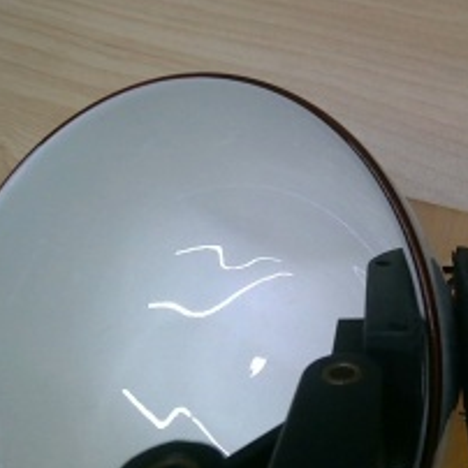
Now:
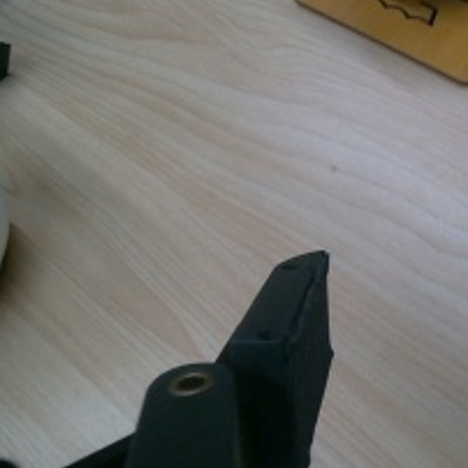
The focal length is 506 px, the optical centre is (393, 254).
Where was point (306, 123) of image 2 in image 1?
out of view
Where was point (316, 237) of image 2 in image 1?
out of view
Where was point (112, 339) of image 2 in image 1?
out of view
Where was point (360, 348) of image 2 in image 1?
out of view
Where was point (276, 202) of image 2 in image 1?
out of view
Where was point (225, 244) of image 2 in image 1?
out of view
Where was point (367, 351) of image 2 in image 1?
out of view
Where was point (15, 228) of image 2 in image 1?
out of view
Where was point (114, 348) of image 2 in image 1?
out of view
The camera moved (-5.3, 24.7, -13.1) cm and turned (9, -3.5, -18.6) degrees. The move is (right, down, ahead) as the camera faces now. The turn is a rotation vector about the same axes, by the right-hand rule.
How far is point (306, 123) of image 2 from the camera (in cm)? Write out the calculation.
Match in image 1: out of view, so can't triangulate
Depth by eye ≈ 27.8 cm
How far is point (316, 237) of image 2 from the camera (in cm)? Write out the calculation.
Match in image 1: out of view, so can't triangulate
Depth by eye ≈ 25.0 cm
